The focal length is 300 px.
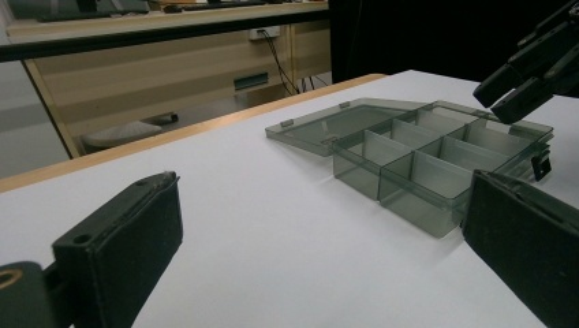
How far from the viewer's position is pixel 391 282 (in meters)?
0.205

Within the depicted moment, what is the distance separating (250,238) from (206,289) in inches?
2.14

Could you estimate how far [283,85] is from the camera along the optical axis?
5.581 ft

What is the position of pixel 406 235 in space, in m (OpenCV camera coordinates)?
(0.095, 0.058, 0.242)

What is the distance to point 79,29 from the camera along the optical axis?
1.043m

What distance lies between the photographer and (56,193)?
0.322 m

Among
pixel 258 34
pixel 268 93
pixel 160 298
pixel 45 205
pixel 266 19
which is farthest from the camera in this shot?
pixel 268 93

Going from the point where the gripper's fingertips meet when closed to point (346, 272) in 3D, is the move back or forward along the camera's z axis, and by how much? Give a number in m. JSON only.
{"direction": "forward", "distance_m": 0.100}

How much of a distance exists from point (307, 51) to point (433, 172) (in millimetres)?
1560

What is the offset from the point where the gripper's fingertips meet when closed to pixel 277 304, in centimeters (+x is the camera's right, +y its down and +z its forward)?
(-1.7, 8.5, 8.2)

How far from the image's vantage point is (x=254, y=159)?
0.366 metres

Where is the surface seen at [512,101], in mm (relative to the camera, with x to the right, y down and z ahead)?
(192, -54, 252)

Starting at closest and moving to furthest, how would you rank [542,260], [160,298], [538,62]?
[542,260] → [160,298] → [538,62]

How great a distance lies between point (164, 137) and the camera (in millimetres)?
483

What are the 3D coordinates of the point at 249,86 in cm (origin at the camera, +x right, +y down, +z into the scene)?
(-21.5, -41.1, 157.3)

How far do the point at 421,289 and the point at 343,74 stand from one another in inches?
57.82

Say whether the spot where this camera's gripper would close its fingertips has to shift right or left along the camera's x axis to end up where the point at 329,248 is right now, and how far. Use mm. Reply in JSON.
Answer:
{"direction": "right", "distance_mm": 22}

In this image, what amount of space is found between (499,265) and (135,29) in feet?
4.282

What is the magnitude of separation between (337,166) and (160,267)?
0.806 ft

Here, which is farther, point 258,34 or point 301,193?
point 258,34

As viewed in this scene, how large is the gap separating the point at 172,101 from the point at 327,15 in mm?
854

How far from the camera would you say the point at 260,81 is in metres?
1.598

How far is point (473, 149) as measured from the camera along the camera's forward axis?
0.280 metres

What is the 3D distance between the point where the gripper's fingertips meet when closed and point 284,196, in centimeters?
18.6

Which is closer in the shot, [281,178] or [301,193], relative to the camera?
[301,193]

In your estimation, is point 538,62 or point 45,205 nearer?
point 538,62

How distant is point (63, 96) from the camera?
1.125 m
